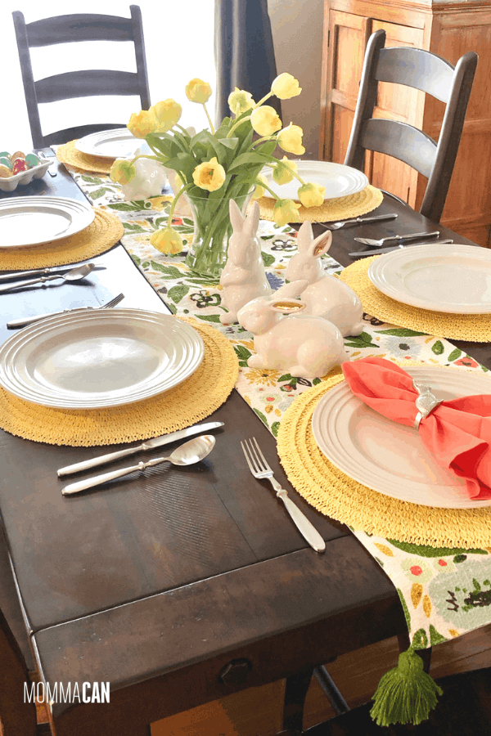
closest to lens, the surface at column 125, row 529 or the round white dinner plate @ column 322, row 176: surface at column 125, row 529
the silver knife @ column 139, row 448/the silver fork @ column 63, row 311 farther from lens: silver fork
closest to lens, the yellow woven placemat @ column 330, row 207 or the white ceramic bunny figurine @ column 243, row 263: white ceramic bunny figurine
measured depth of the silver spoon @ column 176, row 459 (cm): 144
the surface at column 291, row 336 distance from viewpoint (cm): 158
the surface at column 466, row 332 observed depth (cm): 169
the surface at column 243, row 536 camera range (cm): 133
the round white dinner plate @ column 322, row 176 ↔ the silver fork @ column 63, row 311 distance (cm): 83
